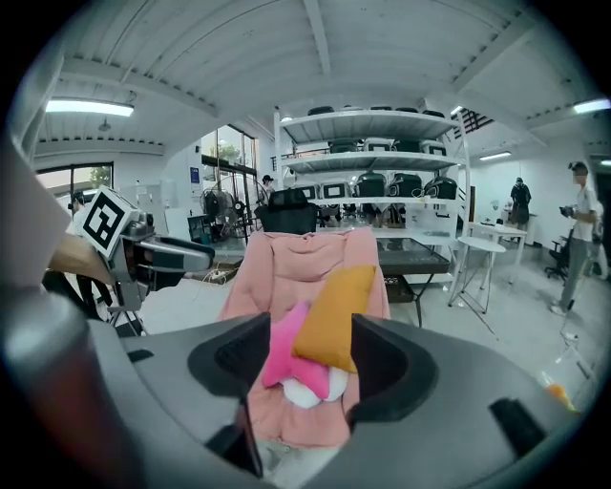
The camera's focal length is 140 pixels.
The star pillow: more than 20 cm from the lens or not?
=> Yes
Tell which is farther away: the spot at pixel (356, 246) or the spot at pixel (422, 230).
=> spot at pixel (422, 230)
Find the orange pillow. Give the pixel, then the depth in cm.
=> (334, 330), 33 cm
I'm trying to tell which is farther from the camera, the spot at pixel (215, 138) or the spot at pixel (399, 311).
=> spot at pixel (215, 138)
